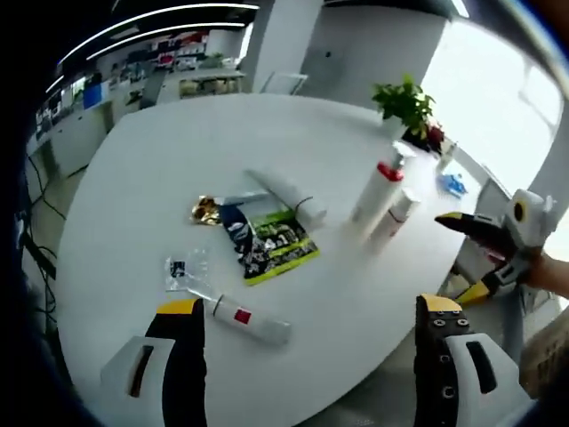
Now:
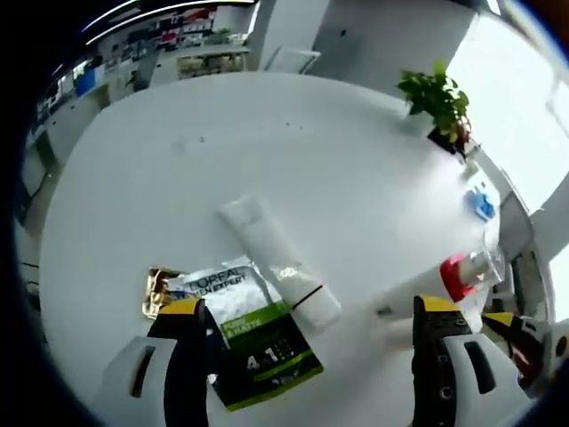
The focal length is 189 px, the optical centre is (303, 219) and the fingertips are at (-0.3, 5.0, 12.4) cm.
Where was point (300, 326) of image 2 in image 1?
[302, 223]
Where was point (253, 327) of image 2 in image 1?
[271, 221]
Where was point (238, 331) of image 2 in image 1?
[261, 223]
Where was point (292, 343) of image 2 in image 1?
[297, 233]
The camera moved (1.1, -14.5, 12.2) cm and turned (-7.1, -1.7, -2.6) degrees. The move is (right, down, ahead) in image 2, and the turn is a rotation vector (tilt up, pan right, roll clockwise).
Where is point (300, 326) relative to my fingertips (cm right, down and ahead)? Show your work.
In image 1: (302, 223)
Lens distortion: too large to triangulate
Depth ≈ 18.0 cm
Right of the camera ≈ -0.4 cm
Down from the camera ≈ 11.5 cm
Offset = (right, down, depth) - fingertips = (-0.4, 11.5, 18.0) - (-0.3, 5.0, 12.4) = (-0.1, 6.5, 5.6) cm
Between the fingers? no
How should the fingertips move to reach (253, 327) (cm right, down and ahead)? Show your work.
In image 1: (271, 221)
Lens distortion: too large to triangulate
Depth ≈ 16.6 cm
Right of the camera ≈ -5.1 cm
Down from the camera ≈ 11.2 cm
Offset = (right, down, depth) - fingertips = (-5.1, 11.2, 16.6) - (-0.3, 5.0, 12.4) = (-4.8, 6.2, 4.2) cm
Between the fingers? no
